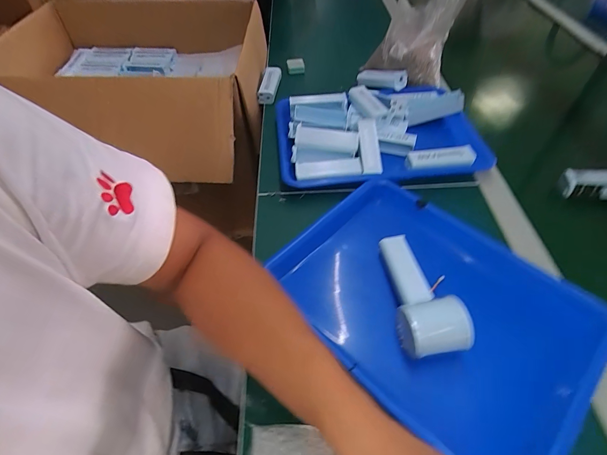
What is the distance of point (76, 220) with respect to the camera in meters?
0.214

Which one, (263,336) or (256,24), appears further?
(256,24)

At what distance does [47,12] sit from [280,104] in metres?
0.725

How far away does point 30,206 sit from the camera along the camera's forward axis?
18.7 centimetres

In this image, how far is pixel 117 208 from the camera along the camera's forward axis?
0.240 metres

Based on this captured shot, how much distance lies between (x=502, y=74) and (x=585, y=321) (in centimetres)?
143.2

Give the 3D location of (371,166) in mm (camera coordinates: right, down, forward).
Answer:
(103, -94, 510)

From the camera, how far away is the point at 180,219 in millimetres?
303

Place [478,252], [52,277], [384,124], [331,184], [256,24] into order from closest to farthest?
[52,277] < [478,252] < [331,184] < [384,124] < [256,24]

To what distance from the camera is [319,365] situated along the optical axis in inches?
9.38

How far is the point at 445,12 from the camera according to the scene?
0.602 metres

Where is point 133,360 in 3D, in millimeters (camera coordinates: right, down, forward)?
(-156, 122, 307)

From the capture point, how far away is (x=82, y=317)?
228mm

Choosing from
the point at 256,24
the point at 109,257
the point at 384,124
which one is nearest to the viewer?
the point at 109,257

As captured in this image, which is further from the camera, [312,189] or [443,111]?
[443,111]

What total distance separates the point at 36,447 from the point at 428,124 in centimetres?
64.9

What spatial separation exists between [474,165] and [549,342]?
0.272m

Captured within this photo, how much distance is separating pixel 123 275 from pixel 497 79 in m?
1.695

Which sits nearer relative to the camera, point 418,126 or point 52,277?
point 52,277

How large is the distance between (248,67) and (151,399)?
26.17 inches

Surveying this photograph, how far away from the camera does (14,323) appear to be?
0.602 feet

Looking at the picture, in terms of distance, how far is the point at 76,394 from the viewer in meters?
0.232

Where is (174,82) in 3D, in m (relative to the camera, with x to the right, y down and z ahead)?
(-0.214, -0.242, 0.556)
